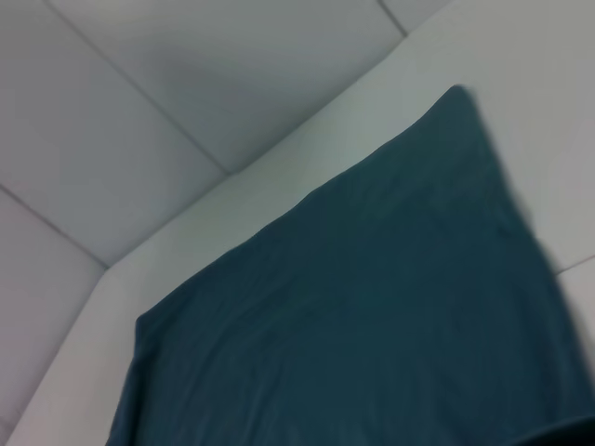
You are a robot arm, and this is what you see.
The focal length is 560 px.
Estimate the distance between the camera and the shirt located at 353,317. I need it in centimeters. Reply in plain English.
Somewhere near 45.4 centimeters.
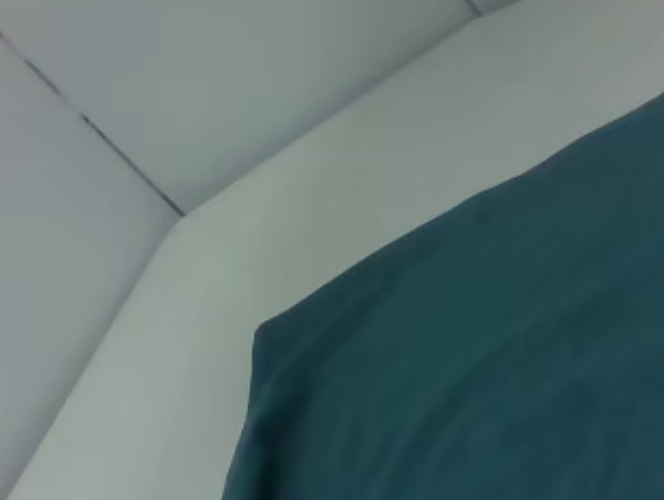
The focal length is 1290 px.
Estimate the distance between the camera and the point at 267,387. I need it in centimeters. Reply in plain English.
Somewhere near 75.4 centimeters.
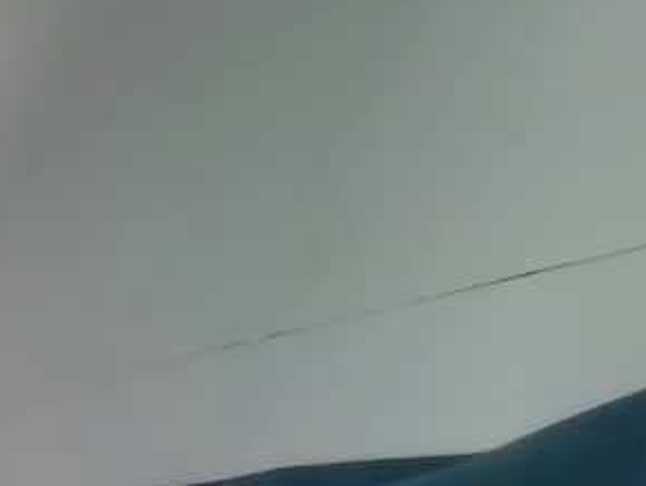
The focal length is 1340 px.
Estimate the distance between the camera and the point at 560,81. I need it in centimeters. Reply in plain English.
Somewhere near 53.7 centimeters.
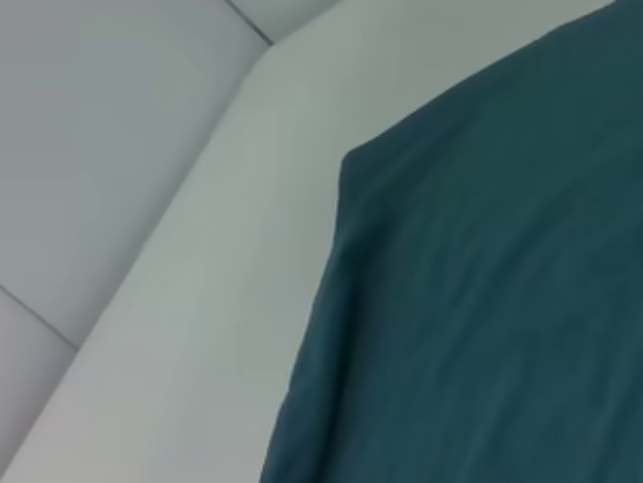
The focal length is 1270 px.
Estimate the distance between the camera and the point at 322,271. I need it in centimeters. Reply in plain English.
Somewhere near 77.2 centimeters.
